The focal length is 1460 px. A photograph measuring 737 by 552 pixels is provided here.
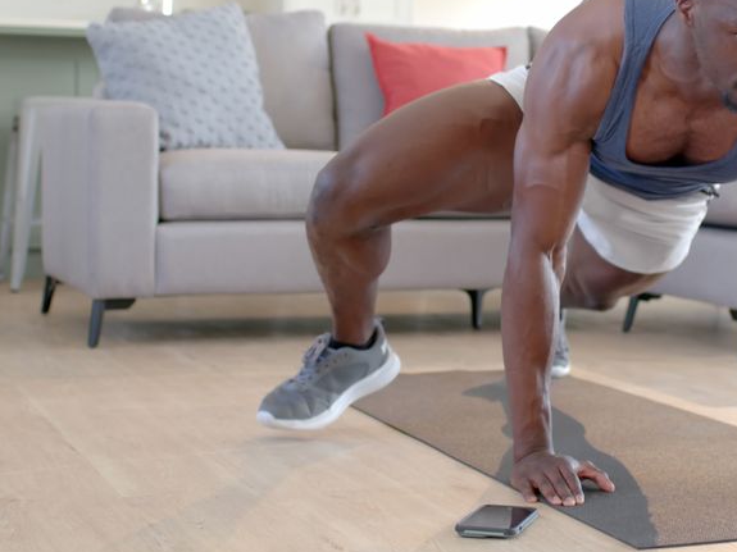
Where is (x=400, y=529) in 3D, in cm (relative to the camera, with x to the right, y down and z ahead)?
(4, 32, 183)

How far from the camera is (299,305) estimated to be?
4535mm

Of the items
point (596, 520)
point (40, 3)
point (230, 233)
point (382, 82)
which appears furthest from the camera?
point (40, 3)

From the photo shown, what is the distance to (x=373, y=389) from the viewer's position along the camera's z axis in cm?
252

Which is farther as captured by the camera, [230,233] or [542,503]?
[230,233]

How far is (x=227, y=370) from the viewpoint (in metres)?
3.18

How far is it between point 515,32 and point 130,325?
60.7 inches

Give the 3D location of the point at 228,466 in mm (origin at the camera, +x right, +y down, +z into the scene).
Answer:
(-207, 285, 2214)

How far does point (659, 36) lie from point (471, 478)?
2.28 ft

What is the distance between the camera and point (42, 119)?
404 cm

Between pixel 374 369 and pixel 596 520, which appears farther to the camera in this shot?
pixel 374 369

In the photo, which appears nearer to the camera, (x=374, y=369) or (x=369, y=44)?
(x=374, y=369)

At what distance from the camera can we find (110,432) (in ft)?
8.14

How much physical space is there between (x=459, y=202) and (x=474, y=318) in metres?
1.59

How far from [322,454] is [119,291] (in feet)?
4.28

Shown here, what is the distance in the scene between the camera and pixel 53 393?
2876mm

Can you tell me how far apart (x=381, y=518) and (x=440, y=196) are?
661mm

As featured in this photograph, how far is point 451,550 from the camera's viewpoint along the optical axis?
1.73 meters

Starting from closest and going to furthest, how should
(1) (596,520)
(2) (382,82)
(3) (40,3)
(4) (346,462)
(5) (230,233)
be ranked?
(1) (596,520) < (4) (346,462) < (5) (230,233) < (2) (382,82) < (3) (40,3)

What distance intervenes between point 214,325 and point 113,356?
2.04ft

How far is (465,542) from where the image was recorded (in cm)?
176

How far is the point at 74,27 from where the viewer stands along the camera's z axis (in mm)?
4977

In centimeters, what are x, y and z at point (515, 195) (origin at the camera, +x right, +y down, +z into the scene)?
(19, -11, 190)
